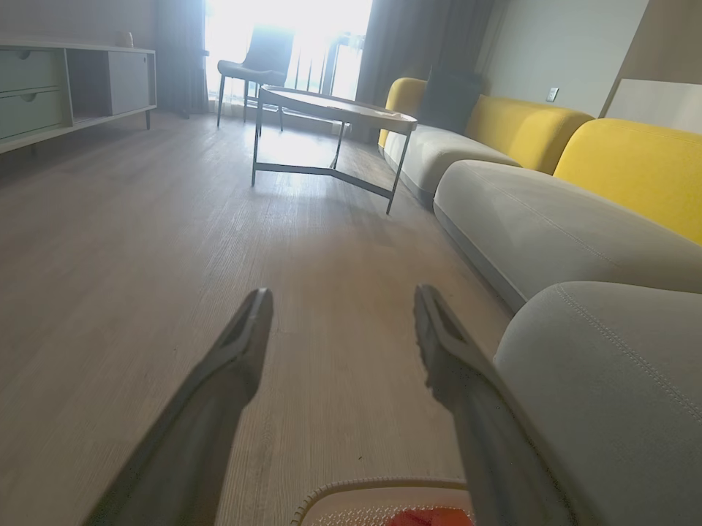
Prompt: Distance from camera to the spot at pixel (608, 82): does it exceed 1300 millimeters? Answer yes or no.
Response: yes

Prompt: Distance from camera to the spot at pixel (304, 315): does it exceed 400 millimeters? Answer yes or no.
Response: yes

Prompt: Distance from camera to the spot at pixel (270, 151): does it exceed 2000 millimeters? Answer yes or no.
Response: yes

Prompt: Distance from camera to the spot at pixel (84, 382): does it exceed 1000 millimeters? Answer yes or no.
Response: no

Prompt: Distance from camera to the spot at pixel (353, 163): does it exceed 6500 millimeters? Answer yes or no.
Response: no

